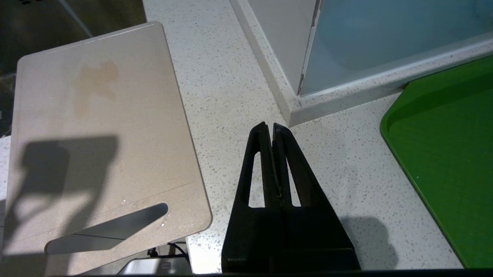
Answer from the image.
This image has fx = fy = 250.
How far is the long slot handle seen at (111, 227) located from the green tray seen at (447, 153)? Round it.
Answer:
43 cm
What does the long slot handle seen at (111, 227) measure across? Round it.
Answer:
3 cm
real length of the long slot handle seen at (111, 227)? Round it.
Answer:
13 cm
